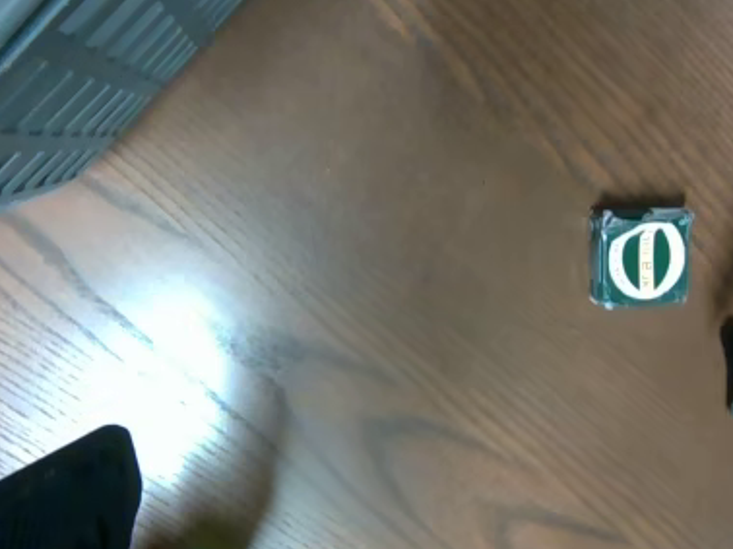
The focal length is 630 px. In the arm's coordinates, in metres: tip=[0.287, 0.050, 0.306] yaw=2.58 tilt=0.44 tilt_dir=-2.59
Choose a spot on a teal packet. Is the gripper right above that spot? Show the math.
Teal packet: pixel (640, 237)
Going straight down, the gripper lands at: (332, 261)
Error right in the picture ~ 0.197 m
Error up in the picture ~ 0.018 m
Picture right, in the arm's axes = (cos(yaw), sin(yaw)) = (cos(2.58), sin(2.58)) = (-0.846, 0.533)
Picture up, in the arm's axes = (-sin(yaw), cos(yaw)) = (-0.533, -0.846)
Move = error right * picture right + error up * picture up = 0.197 * (-0.846, 0.533) + 0.018 * (-0.533, -0.846) = (-0.176, 0.090) m
New position = tip + move = (0.287, 0.050) + (-0.176, 0.090) = (0.111, 0.140) m
Distance to move = sqrt((-0.176)**2 + 0.090**2) = 0.198 m
Lined up (within 0.02 m)? 0.198 >= 0.02, so no
